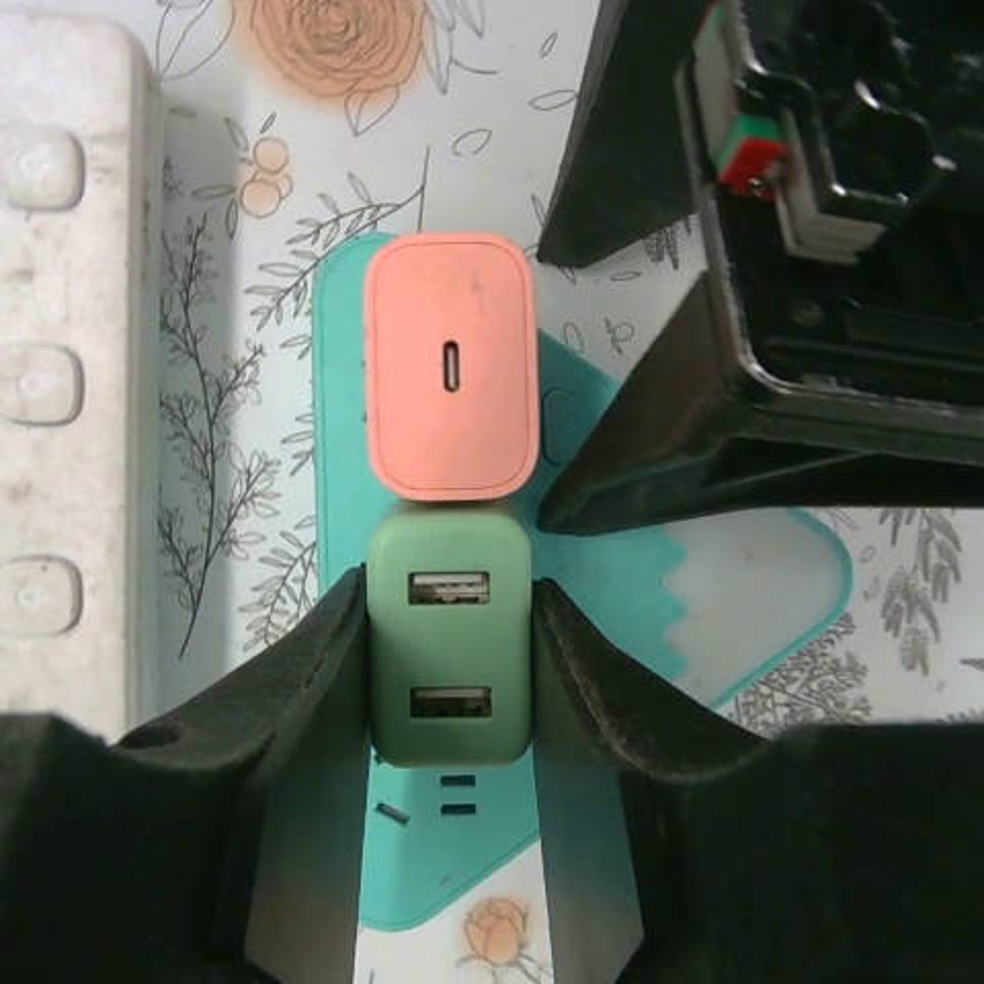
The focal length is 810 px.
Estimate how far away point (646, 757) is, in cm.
6.9
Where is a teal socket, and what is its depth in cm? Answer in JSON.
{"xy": [447, 564], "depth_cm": 12.4}
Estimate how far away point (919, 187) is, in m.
0.09
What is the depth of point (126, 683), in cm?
16.5
